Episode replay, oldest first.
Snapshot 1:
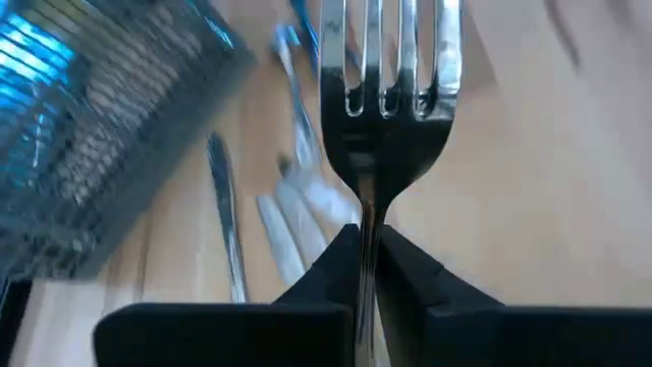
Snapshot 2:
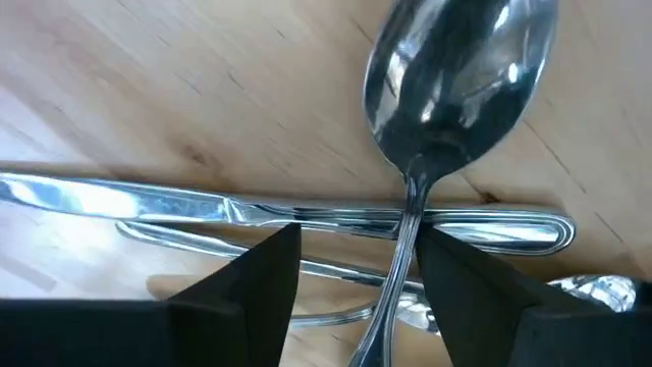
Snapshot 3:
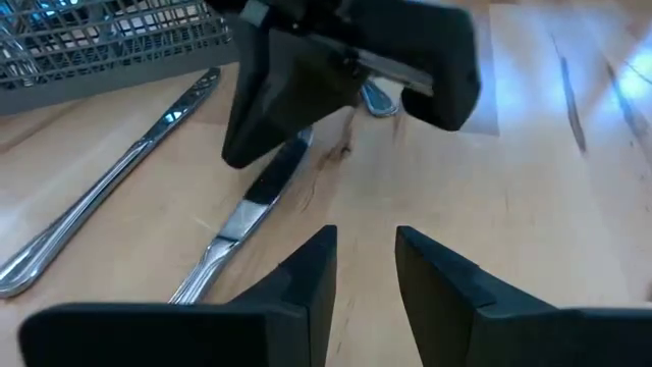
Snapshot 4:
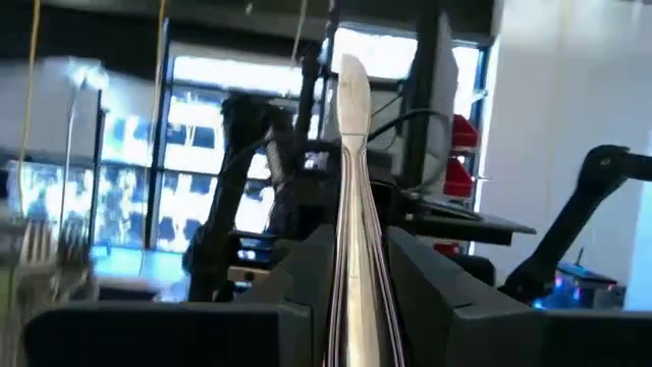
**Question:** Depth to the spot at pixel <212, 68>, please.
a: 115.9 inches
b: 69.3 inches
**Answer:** a

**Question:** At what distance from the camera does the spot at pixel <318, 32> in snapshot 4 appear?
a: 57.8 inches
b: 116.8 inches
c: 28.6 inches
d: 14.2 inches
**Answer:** b

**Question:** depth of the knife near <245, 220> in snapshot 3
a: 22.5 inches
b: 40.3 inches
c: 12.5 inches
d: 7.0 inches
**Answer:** d

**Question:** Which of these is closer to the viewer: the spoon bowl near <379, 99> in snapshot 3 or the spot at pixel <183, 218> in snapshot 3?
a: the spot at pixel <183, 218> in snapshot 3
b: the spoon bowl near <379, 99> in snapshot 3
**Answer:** a

